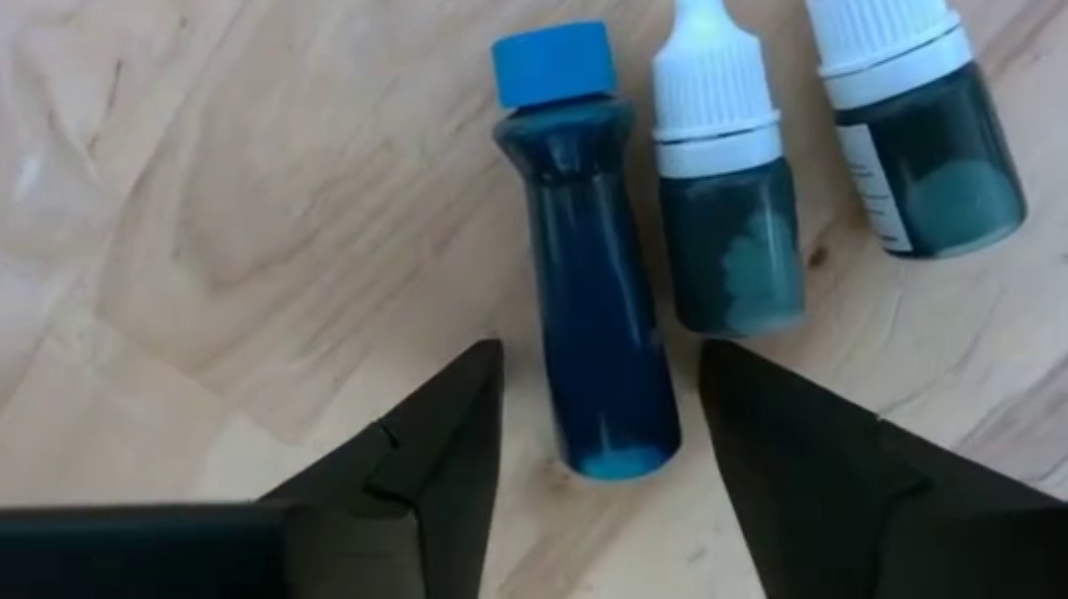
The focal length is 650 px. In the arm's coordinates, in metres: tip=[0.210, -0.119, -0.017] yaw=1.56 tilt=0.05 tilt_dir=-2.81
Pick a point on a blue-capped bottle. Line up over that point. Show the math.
Blue-capped bottle: at (584, 262)
Spot straight below the gripper: (600, 360)
Error right in the picture ~ -0.004 m
Error up in the picture ~ 0.023 m
Picture right, in the arm's axes = (cos(yaw), sin(yaw)) = (cos(1.56), sin(1.56)) = (0.011, 1.000)
Picture up, in the arm's axes = (-sin(yaw), cos(yaw)) = (-1.000, 0.011)
Move = error right * picture right + error up * picture up = -0.004 * (0.011, 1.000) + 0.023 * (-1.000, 0.011) = (-0.023, -0.004) m
Target = tip + move = (0.210, -0.119) + (-0.023, -0.004) = (0.187, -0.123) m
Distance to move = sqrt((-0.023)**2 + (-0.004)**2) = 0.023 m
Lined up already (within 0.02 m)? 0.023 >= 0.02, so no
